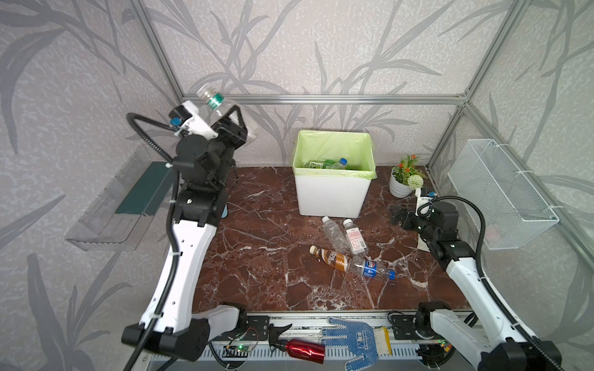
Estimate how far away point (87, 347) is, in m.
0.578
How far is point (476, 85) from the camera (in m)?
0.914
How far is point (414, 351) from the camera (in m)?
0.714
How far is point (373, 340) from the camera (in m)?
0.724
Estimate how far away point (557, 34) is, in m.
0.638
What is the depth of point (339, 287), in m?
0.838
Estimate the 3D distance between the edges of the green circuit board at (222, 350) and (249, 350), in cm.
8.4
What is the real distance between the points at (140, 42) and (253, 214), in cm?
74.0
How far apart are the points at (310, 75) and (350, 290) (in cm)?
84.5
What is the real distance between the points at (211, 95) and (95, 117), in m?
0.347
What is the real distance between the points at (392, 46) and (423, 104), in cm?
30.9
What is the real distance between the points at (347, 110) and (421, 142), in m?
0.449
